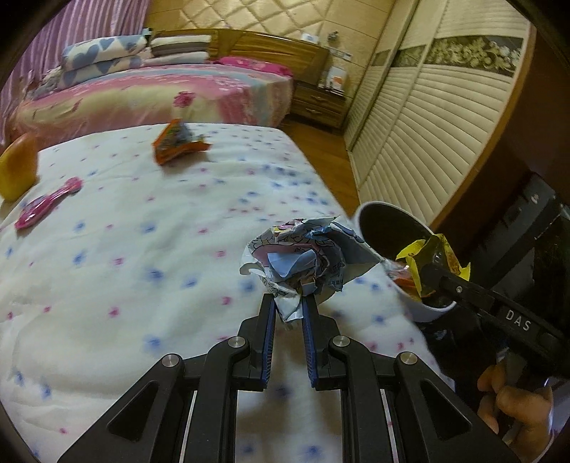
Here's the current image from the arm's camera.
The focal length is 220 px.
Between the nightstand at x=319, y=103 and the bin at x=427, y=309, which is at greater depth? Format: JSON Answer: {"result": "nightstand"}
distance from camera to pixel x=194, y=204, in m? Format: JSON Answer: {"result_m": 0.197}
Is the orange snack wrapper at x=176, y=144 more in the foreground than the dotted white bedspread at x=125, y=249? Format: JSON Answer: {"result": false}
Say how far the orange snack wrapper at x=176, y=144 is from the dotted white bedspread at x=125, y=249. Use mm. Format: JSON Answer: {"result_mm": 146}
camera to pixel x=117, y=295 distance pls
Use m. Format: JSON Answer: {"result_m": 0.119}
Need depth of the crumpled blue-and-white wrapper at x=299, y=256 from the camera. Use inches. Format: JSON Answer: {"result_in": 4.3}
